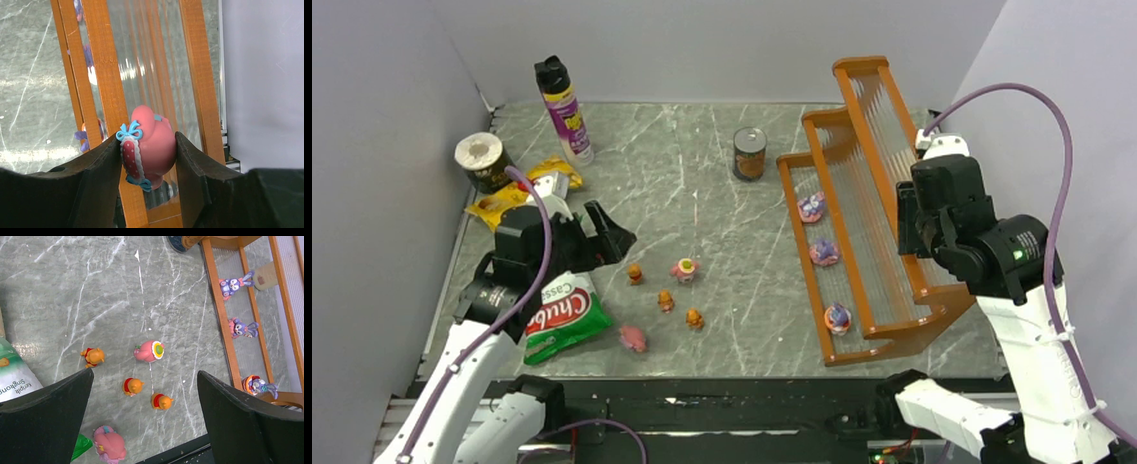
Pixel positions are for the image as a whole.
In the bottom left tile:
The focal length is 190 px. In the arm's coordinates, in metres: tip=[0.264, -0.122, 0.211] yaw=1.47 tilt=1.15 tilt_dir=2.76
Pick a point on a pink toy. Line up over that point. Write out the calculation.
Pink toy: at (110, 445)
Going straight down, the gripper lands at: (86, 379)
Offset right in the picture ≈ 0.030 m
Offset up in the picture ≈ -0.096 m
Picture right, in the arm's axes = (cos(yaw), sin(yaw)) = (cos(1.47), sin(1.47)) = (0.101, 0.995)
Picture up, in the arm's axes = (-sin(yaw), cos(yaw)) = (-0.995, 0.101)
Move = offset right · picture right + offset up · picture up = 0.030 · (0.101, 0.995) + (-0.096) · (-0.995, 0.101) = (0.099, 0.020) m
Target = tip + move = (0.264, -0.122) + (0.099, 0.020) = (0.363, -0.102) m
Distance to move = √(0.099² + 0.020²) = 0.101 m
Already lined up (within 0.02 m)? 0.101 ≥ 0.02, so no
